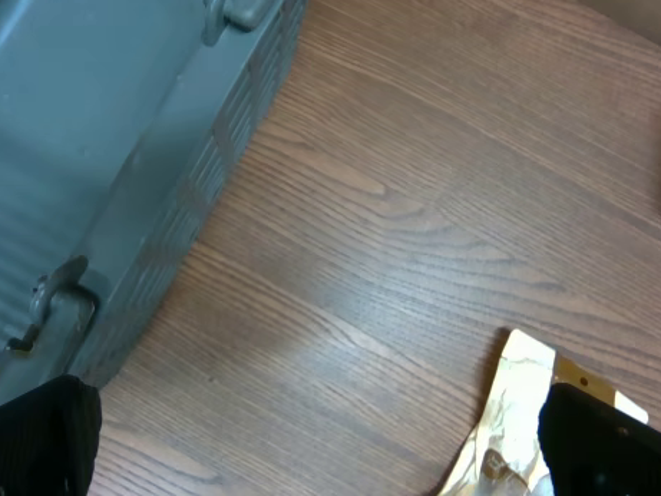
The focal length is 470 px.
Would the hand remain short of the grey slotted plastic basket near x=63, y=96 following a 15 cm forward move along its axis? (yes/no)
Yes.
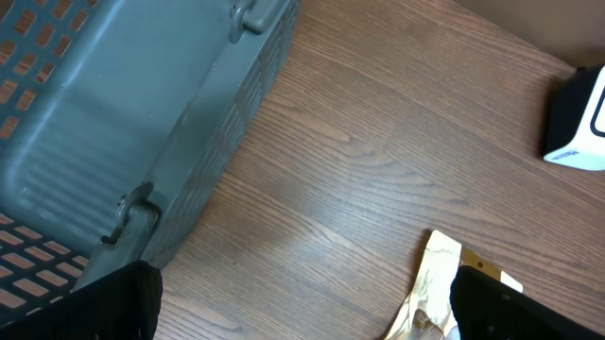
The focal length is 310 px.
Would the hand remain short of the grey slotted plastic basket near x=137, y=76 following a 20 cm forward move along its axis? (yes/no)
Yes.
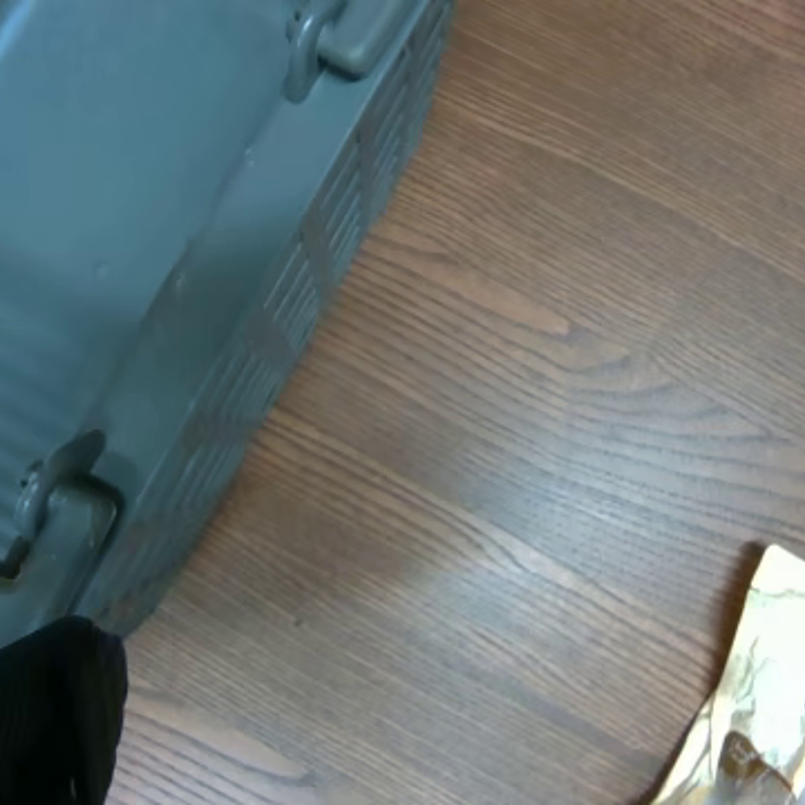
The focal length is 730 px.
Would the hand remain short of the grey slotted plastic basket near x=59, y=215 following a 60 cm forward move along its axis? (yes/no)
No.
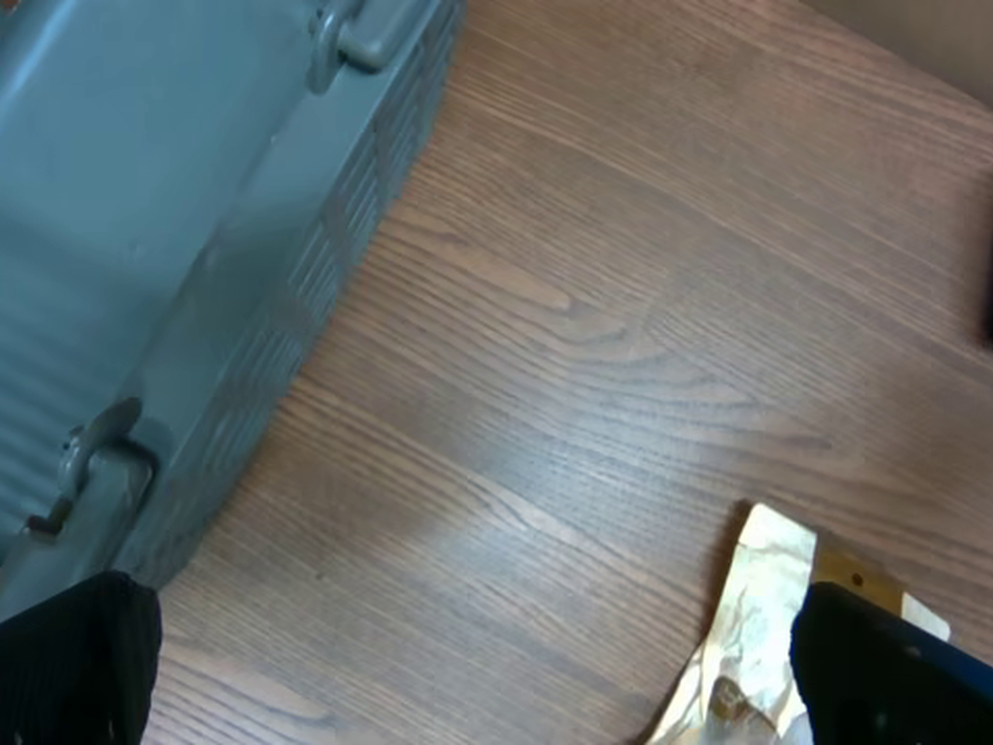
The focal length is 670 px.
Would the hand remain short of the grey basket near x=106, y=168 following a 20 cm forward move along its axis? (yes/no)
Yes.
